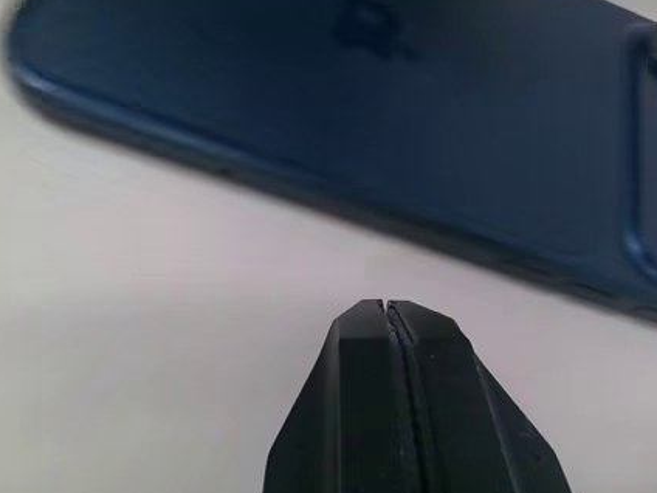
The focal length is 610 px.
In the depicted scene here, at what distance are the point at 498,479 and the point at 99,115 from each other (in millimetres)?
100

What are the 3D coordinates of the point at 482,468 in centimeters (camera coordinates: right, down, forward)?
(1.5, 2.2, 5.9)

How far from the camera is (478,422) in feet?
0.210

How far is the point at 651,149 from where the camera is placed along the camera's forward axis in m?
0.155

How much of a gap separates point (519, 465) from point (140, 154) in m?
0.097

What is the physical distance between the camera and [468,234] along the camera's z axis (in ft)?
0.429

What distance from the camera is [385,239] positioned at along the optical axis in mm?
133

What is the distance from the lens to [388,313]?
0.085 metres

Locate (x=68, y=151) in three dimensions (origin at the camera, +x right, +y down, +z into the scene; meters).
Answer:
(-0.052, -0.019, 0.123)

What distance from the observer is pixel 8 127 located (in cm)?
12.2

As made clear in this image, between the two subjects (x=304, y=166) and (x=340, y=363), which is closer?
(x=340, y=363)

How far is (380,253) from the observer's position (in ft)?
0.431

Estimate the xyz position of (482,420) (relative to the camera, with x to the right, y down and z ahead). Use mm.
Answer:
(16, 19, 64)

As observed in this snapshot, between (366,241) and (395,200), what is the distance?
1.1 cm

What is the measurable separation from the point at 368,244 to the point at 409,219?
0.010 metres

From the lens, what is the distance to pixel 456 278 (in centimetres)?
13.5

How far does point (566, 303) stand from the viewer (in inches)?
5.61

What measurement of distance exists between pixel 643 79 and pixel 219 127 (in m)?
0.117

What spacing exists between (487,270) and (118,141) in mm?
84
